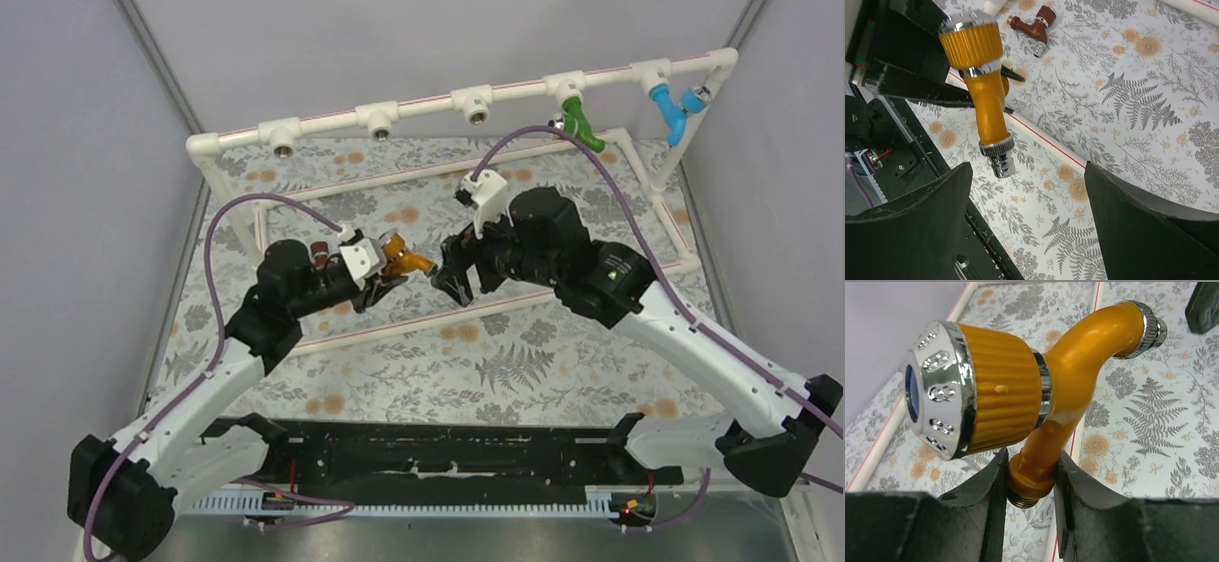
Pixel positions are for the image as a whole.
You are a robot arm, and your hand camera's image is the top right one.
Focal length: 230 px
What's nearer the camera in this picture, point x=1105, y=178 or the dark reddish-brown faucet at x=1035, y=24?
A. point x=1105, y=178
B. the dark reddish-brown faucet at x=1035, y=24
A
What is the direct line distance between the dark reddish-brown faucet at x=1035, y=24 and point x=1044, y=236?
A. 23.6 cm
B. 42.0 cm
B
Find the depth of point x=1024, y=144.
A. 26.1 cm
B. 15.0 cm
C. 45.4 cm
C
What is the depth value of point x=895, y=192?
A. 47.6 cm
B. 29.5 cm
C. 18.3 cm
A
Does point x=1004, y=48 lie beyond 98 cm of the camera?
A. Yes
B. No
B
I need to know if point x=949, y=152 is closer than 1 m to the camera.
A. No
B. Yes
B
